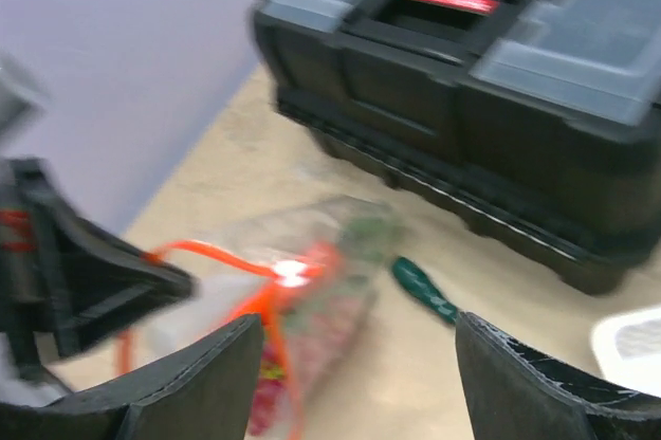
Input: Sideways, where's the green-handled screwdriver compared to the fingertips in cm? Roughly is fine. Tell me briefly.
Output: Estimate: 5 cm to the right.
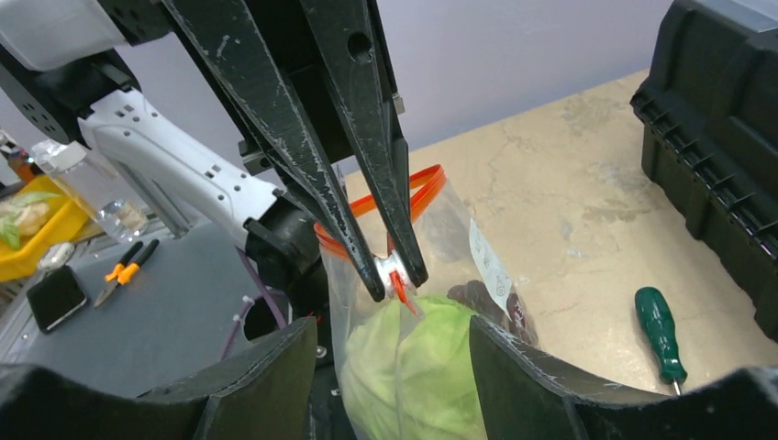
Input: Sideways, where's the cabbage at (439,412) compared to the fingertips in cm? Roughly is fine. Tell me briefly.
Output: Estimate: 2 cm to the right.
